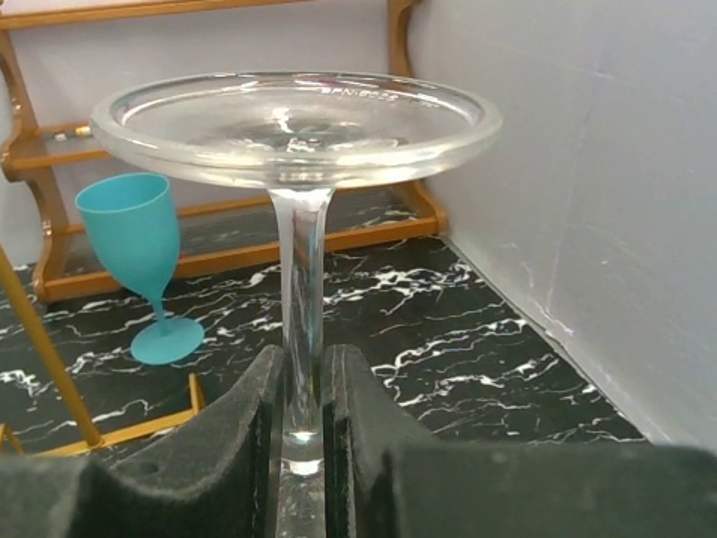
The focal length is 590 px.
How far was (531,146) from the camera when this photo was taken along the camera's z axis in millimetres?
571

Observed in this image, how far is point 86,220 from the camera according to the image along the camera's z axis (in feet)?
1.625

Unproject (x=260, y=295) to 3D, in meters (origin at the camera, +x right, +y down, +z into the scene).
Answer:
(-0.109, 0.030, 0.658)

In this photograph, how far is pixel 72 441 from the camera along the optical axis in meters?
0.484

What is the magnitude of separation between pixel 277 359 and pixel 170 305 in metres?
0.561

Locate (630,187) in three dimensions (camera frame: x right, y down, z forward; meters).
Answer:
(0.207, -0.062, 0.457)

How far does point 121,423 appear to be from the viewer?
50.1cm

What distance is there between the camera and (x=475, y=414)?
1.586 ft

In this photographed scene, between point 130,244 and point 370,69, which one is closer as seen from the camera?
point 130,244

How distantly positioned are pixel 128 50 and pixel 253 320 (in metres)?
0.386

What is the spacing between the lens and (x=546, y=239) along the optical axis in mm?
572

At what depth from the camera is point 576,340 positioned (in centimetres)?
54.5

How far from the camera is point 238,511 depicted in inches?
2.51

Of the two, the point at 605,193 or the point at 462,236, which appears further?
the point at 462,236

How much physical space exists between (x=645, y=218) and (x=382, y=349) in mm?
251

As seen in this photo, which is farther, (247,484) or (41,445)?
(41,445)

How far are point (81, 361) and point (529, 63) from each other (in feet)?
1.693
